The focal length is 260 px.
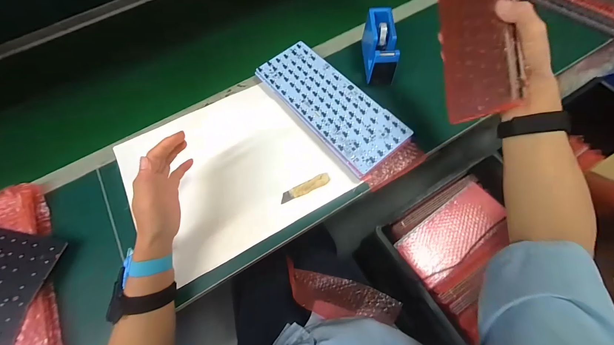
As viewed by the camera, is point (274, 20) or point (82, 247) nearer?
point (82, 247)

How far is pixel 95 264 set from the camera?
405 millimetres

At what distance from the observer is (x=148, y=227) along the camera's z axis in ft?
1.045

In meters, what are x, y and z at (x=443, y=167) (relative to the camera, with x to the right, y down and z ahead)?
(0.611, -0.021, 1.155)

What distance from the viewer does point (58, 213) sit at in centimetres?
45.3

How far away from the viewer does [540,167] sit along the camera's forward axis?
32.1 centimetres

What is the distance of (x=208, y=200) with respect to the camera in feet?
1.468

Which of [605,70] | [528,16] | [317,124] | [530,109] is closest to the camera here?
[528,16]

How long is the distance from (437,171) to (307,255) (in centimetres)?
78.6

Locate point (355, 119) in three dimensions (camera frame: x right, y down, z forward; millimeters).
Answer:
(87, -97, 466)

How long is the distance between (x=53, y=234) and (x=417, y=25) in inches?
31.87

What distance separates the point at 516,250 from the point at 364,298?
0.277 metres

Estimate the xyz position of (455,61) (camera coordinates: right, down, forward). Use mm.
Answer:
(214, -161, 372)

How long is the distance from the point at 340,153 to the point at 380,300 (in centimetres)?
28.8

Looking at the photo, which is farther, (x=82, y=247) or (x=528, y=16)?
(x=82, y=247)

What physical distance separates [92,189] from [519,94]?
0.653 meters

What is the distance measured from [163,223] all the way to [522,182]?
0.470 metres

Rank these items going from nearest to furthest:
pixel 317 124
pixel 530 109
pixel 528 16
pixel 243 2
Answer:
pixel 528 16 < pixel 530 109 < pixel 317 124 < pixel 243 2

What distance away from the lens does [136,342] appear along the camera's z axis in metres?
0.327

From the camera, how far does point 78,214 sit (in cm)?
43.6

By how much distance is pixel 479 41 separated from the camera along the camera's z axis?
33.5 centimetres

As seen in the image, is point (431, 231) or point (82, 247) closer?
point (82, 247)

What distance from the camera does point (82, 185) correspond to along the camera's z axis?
0.460 meters
